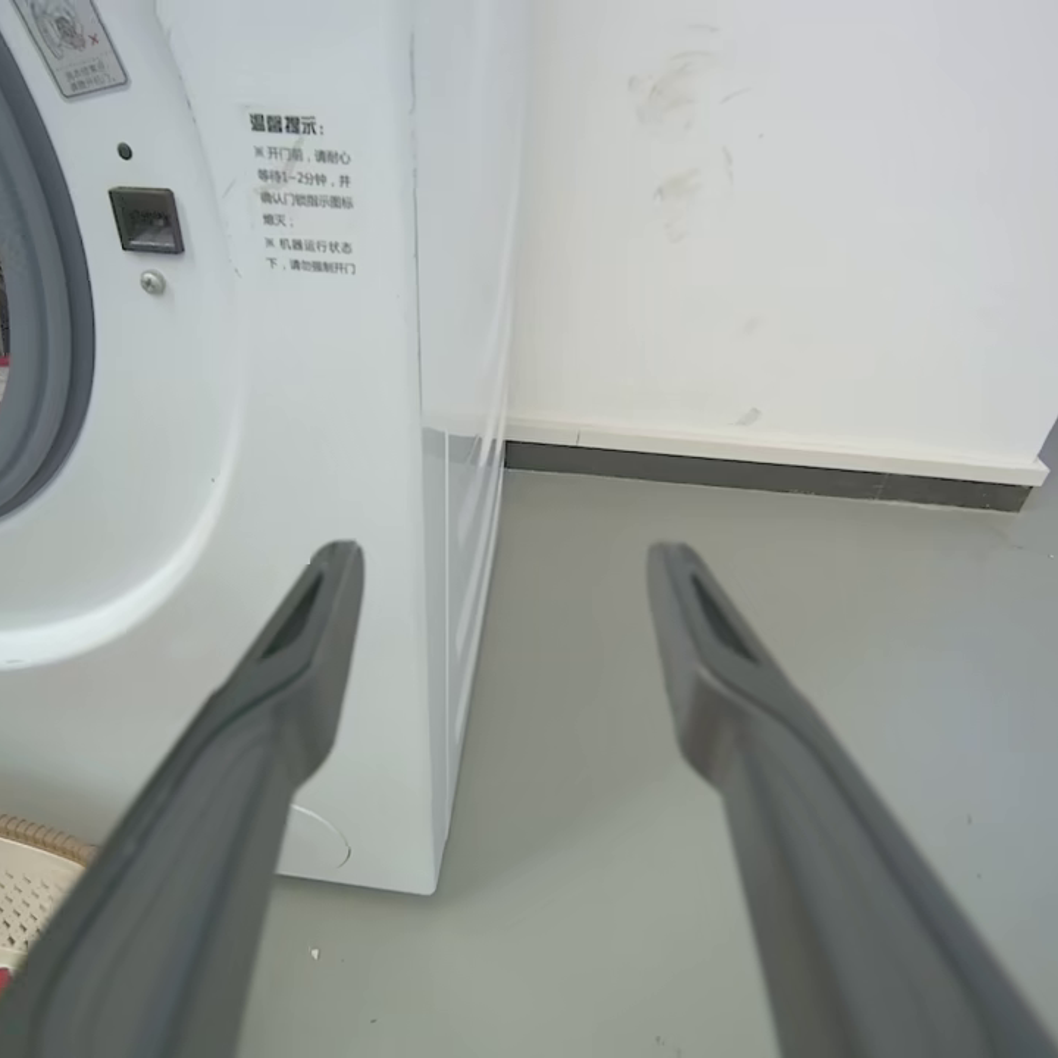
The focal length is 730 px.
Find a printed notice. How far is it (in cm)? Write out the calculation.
Position in the image: (304, 188)
Edge pixels: (251, 198), (358, 188)
Span in the image = √((358 − 251)² + (198 − 188)²) = 107 px
Real span ≈ 3.5 cm
Depth = focal length × real span ÷ span in the image = 730 × 3.5 ÷ 107 = 23.9 cm
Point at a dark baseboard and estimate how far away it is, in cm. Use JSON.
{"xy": [528, 457], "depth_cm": 99.0}
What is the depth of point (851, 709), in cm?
68.3
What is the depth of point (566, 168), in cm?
76.1
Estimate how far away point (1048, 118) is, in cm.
67.5
